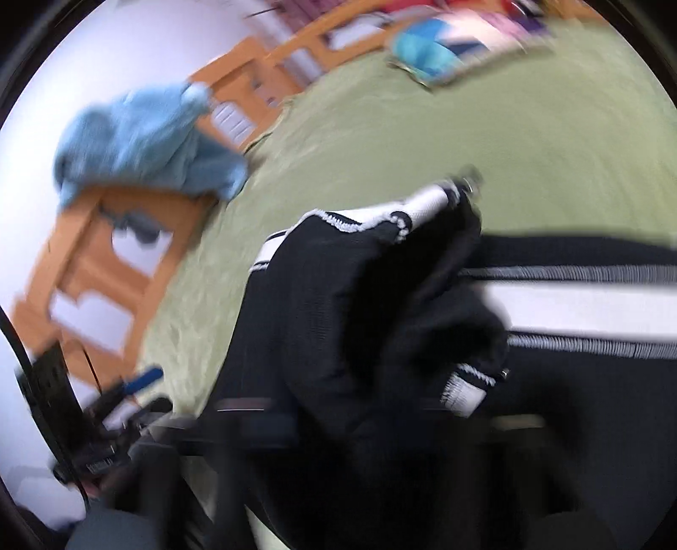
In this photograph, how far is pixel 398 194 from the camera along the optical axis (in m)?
0.252

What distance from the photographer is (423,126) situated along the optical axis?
0.296 m

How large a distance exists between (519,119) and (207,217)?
72.8 centimetres

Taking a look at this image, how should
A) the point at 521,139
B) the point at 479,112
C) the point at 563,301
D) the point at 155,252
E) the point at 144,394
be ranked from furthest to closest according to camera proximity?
the point at 155,252 → the point at 144,394 → the point at 479,112 → the point at 521,139 → the point at 563,301

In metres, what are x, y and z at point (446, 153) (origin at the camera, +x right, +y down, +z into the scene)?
(0.113, -0.149, 0.245)

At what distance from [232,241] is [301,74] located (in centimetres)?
95.7

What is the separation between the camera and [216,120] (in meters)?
0.673

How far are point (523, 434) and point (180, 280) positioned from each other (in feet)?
2.117

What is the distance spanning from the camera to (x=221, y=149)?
609 mm

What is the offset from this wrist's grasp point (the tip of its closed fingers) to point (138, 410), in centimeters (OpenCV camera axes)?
(-16.8, 6.3, 1.7)

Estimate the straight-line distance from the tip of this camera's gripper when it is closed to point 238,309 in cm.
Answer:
22.9

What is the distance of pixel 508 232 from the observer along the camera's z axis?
165 millimetres

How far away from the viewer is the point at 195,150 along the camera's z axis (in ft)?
1.766

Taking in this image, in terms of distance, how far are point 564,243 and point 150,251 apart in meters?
0.889

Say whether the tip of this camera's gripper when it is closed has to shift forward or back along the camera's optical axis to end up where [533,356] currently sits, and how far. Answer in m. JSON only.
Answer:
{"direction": "back", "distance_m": 0.022}

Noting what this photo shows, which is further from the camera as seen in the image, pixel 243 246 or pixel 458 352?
pixel 243 246

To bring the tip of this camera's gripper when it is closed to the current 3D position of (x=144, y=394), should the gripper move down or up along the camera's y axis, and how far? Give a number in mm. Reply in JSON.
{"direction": "down", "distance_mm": 178}

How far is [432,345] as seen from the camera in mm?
121

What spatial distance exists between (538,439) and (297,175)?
0.468 metres

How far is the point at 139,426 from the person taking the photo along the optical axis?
0.137m

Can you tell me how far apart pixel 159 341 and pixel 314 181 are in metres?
0.445

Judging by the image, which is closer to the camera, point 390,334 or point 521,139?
point 390,334

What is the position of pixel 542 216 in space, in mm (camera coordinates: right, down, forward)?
(153, -55, 152)

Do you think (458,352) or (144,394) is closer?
(458,352)

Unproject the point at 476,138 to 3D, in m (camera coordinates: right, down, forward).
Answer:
(0.149, -0.168, 0.230)

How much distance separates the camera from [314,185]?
0.366 metres

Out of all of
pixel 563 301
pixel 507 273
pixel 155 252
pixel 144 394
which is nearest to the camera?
pixel 563 301
